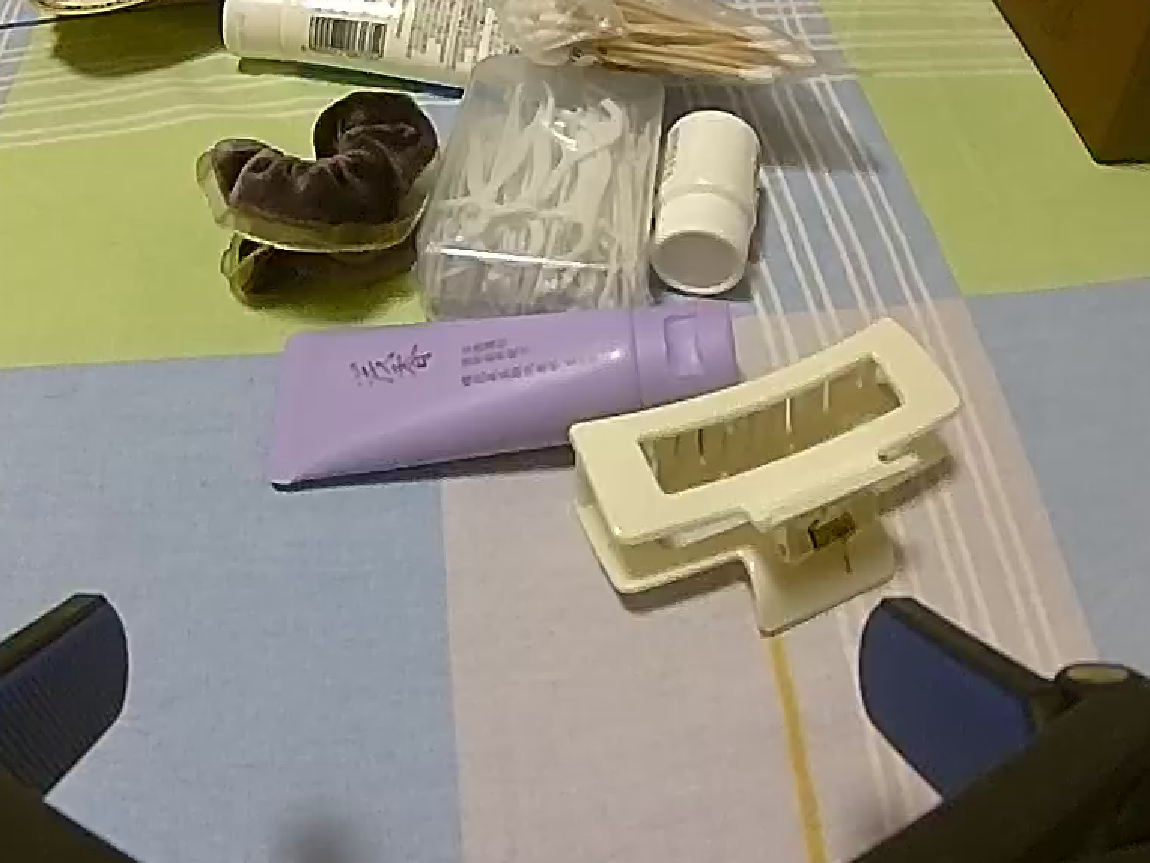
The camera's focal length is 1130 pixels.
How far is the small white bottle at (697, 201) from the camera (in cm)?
29.6
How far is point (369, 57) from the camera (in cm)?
34.9
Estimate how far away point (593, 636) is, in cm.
23.6
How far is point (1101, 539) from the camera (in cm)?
24.2
